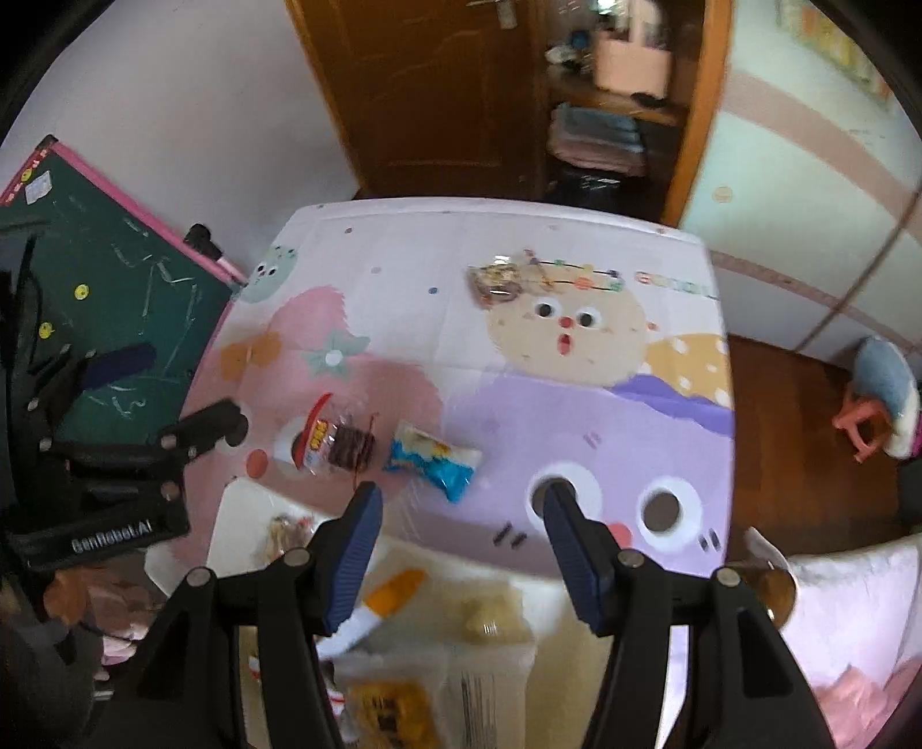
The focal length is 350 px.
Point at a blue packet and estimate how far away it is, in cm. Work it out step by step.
Pixel: (449, 466)
Opposite edges: (390, 447), (471, 478)
Apparent span = √((471 − 390)² + (478 − 447)²) = 87 px
Real span ≈ 7.5 cm
Distance from the camera = focal length × real span / apparent span = 350 × 7.5 / 87 = 30.2 cm
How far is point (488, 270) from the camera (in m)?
0.35
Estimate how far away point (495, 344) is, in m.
0.35
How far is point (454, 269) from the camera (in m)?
0.40
